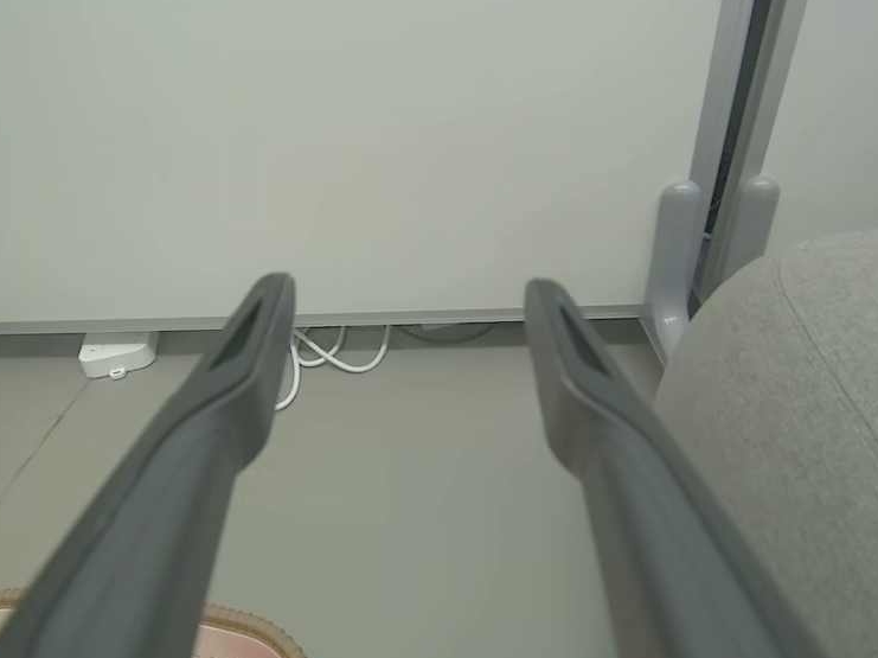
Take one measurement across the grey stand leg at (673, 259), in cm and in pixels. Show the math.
Real size ≈ 19.7 cm
Opposite edges: (659, 356), (686, 182)
Size in the image = √((686 - 659)² + (356 - 182)²) = 176 px
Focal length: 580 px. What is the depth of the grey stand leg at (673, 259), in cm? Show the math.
Depth = focal length × real size / size in the image = 580 × 19.7 / 176 = 64.9 cm
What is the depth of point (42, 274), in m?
0.722
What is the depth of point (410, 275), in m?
0.688
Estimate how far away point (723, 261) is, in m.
0.641
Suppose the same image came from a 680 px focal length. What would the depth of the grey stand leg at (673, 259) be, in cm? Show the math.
Depth = focal length × real size / size in the image = 680 × 19.7 / 176 = 76.1 cm
